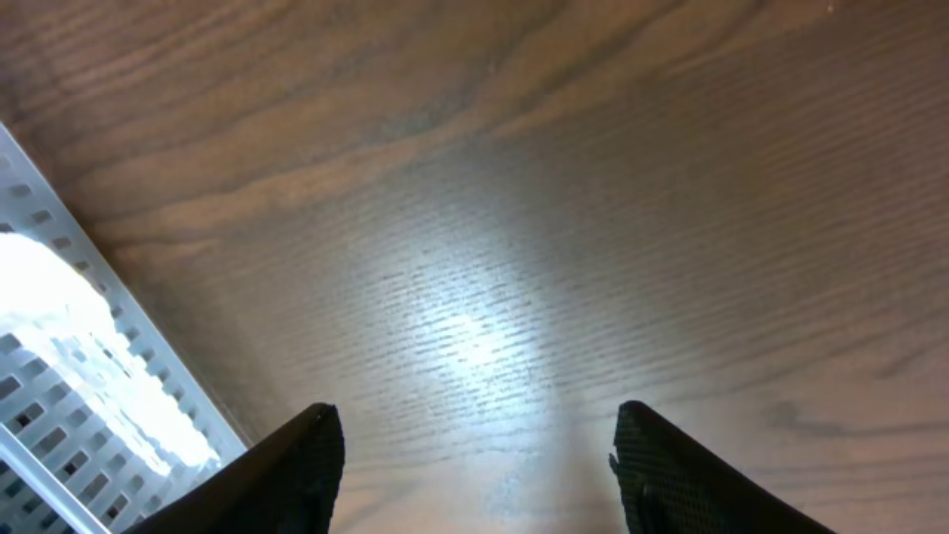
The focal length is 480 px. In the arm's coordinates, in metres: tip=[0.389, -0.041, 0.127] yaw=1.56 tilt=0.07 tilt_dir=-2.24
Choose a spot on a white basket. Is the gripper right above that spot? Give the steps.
White basket: pixel (60, 371)
Spot straight below the gripper: (488, 227)
Offset right in the image ≈ -0.184 m
Offset up in the image ≈ -0.055 m
Image right, in the arm's axes = (cos(yaw), sin(yaw)) = (cos(1.56), sin(1.56)) = (0.011, 1.000)
Image up, in the arm's axes = (-sin(yaw), cos(yaw)) = (-1.000, 0.011)
Move = offset right · image right + offset up · image up = -0.184 · (0.011, 1.000) + (-0.055) · (-1.000, 0.011) = (0.053, -0.185) m
Target = tip + move = (0.389, -0.041) + (0.053, -0.185) = (0.442, -0.226) m
Length of the move = √(0.053² + (-0.185)²) = 0.192 m
Lined up (within 0.02 m)? 0.192 ≥ 0.02, so no
